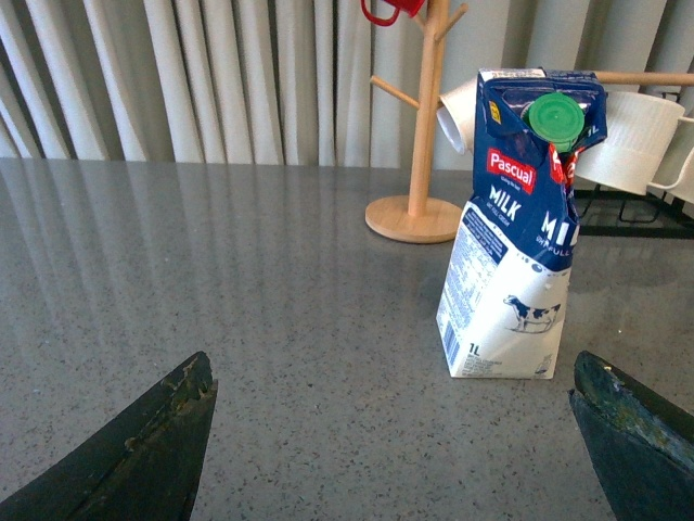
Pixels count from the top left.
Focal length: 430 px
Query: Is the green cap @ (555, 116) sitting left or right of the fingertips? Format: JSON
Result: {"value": "right"}
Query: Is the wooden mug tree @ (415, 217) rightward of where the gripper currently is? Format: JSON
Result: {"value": true}
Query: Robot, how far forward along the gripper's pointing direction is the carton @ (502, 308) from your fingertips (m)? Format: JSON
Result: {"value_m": 0.138}
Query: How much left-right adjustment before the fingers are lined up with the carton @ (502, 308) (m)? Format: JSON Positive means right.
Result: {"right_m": 0.086}
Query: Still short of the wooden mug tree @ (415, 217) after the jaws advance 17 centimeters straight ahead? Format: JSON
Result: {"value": true}
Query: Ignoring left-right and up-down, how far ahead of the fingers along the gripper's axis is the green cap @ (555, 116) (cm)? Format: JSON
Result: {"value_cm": 16.3}
